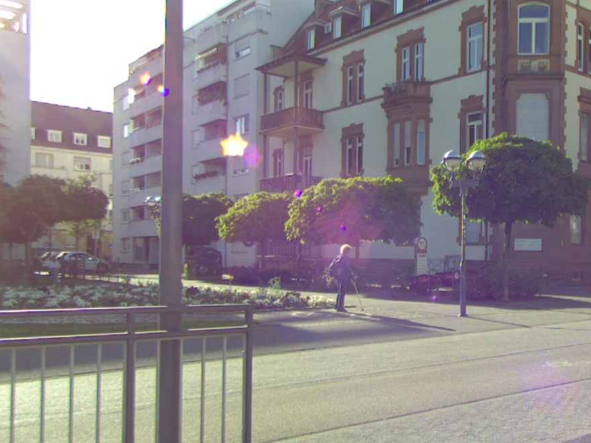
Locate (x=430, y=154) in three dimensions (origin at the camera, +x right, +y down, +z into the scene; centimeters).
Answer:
(679, -324, 3308)

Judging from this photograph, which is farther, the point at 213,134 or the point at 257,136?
the point at 213,134

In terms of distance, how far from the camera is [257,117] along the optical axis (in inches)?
1898

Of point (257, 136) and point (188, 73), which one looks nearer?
point (188, 73)

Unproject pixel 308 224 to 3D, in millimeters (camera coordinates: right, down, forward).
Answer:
(562, 126, 26990)

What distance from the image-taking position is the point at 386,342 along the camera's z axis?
1123cm

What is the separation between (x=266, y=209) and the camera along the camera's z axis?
109ft

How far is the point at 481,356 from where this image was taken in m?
8.70

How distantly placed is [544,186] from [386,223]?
24.9ft

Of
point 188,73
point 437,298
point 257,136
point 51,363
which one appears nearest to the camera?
point 188,73

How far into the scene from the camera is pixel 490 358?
8.50 m

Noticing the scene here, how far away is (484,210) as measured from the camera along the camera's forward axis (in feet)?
65.8

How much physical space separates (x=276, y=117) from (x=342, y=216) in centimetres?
1741

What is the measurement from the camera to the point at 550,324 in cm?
1345

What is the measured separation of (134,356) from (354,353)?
10.3 feet

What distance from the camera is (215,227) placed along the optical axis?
40.3 meters

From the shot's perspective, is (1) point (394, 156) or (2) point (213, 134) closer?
(1) point (394, 156)

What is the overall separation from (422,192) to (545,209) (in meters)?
12.8

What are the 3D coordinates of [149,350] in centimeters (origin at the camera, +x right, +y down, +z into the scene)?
(-217, 189, 1049)

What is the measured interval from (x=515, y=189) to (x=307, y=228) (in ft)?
32.9

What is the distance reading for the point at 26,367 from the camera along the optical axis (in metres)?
9.25

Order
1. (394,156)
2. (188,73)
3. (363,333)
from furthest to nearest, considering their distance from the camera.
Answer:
(394,156)
(363,333)
(188,73)

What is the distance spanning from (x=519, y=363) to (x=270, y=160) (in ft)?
129
